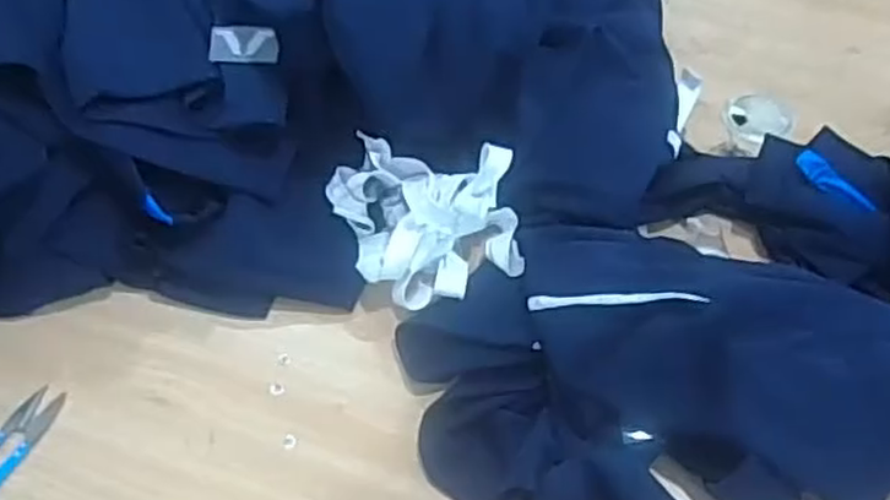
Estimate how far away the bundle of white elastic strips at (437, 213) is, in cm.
66.4
